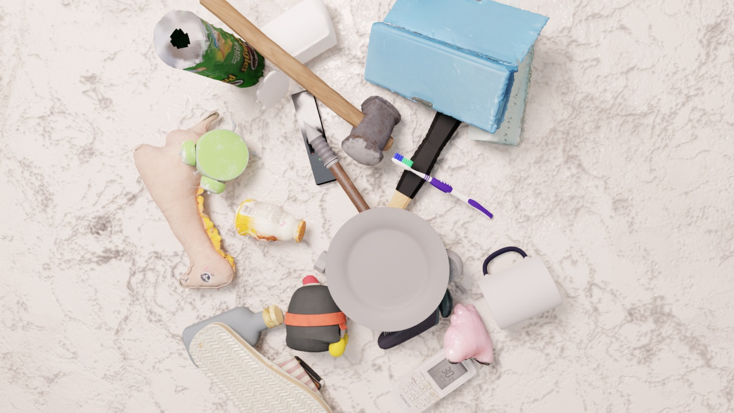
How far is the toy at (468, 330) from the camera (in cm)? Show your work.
Edges: (460, 303), (460, 362)
True size across the line of sight ≈ 8.9 cm
Size in pixels = 362 − 303 = 59 px
Focal length ≈ 530 px
Distance from the camera = focal length × true size / size in pixels = 530 × 8.9 / 59 = 79.9 cm
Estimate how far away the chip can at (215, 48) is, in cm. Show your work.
Edges: (155, 25), (259, 81)
True size across the line of sight ≈ 16.5 cm
Size in pixels = √((259 − 155)² + (81 − 25)²) = 118 px
Distance from the camera = focal length × true size / size in pixels = 530 × 16.5 / 118 = 74.1 cm
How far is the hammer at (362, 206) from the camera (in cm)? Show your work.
Edges: (302, 124), (463, 270)
True size across the line of sight ≈ 32.3 cm
Size in pixels = √((463 − 302)² + (270 − 124)²) = 217 px
Distance from the camera = focal length × true size / size in pixels = 530 × 32.3 / 217 = 78.9 cm
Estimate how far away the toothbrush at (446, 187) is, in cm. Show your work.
Edges: (393, 155), (492, 218)
True size across the line of sight ≈ 17.5 cm
Size in pixels = √((492 − 393)² + (218 − 155)²) = 117 px
Distance from the camera = focal length × true size / size in pixels = 530 × 17.5 / 117 = 79.3 cm
